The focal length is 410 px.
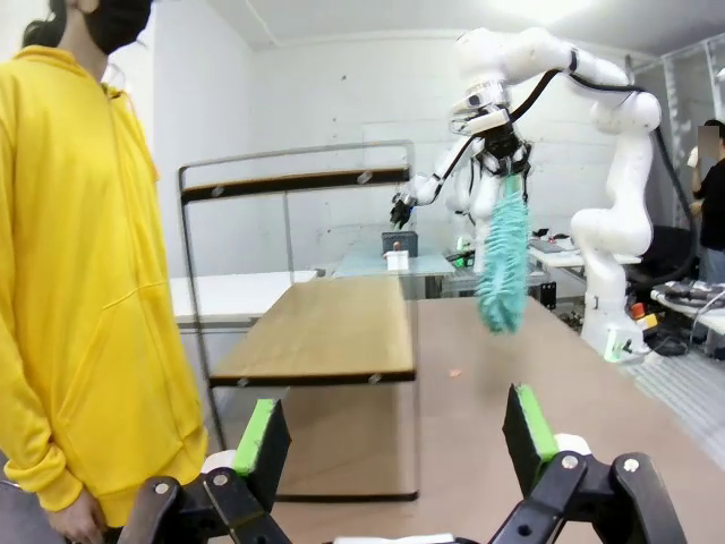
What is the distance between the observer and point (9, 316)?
342 millimetres

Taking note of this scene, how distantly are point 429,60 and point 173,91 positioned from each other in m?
2.426

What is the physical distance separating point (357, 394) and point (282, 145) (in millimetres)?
3317

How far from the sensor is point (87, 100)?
1.476 ft

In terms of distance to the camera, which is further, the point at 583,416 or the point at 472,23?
the point at 472,23

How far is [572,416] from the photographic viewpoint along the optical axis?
0.524 m

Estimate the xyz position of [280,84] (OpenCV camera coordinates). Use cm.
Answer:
(-76.3, -178.9, 345.9)

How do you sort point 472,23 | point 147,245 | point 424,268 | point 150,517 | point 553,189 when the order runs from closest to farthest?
point 150,517 < point 147,245 < point 424,268 < point 472,23 < point 553,189

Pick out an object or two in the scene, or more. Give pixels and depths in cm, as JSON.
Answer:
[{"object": "shelf", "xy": [316, 329], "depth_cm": 49.7}]

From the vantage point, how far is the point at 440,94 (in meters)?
3.480

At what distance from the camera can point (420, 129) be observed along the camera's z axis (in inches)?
139.77

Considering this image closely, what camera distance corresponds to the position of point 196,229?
90.22 inches

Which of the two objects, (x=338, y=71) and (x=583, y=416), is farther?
(x=338, y=71)

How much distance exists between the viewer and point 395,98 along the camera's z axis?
11.472 ft

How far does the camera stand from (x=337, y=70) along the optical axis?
3.448 meters

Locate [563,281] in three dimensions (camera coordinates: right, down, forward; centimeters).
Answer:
(195.1, 3.3, 367.6)

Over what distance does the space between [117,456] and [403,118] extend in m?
3.585

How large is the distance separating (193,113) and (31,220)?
7.185 ft
